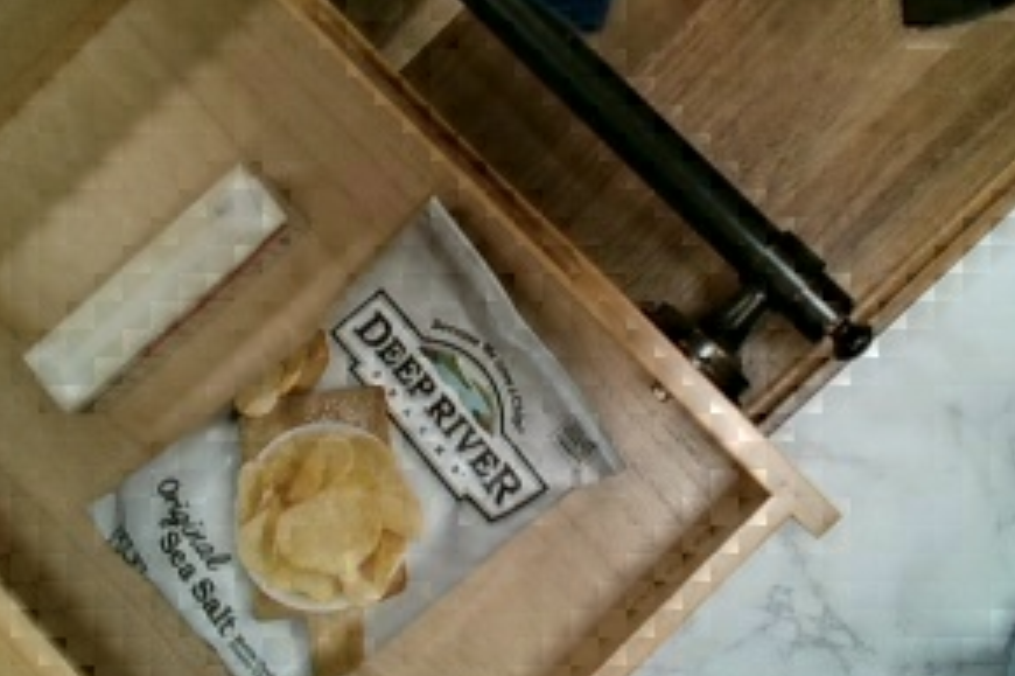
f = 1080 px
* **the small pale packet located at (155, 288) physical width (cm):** 3
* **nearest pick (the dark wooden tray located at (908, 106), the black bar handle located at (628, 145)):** black bar handle
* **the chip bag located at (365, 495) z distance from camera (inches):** 16
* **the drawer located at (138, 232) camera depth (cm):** 47
